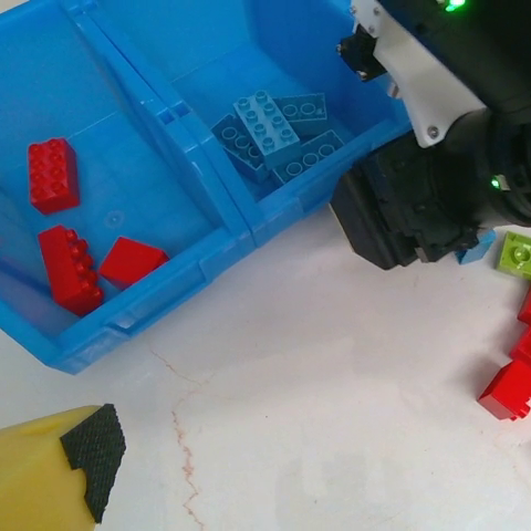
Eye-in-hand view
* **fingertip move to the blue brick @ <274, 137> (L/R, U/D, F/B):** 44 millimetres to the left, then 14 millimetres up, then 284 millimetres forward
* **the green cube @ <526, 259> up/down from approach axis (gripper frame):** 68 millimetres down
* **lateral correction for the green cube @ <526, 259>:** Right
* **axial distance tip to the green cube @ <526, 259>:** 233 millimetres
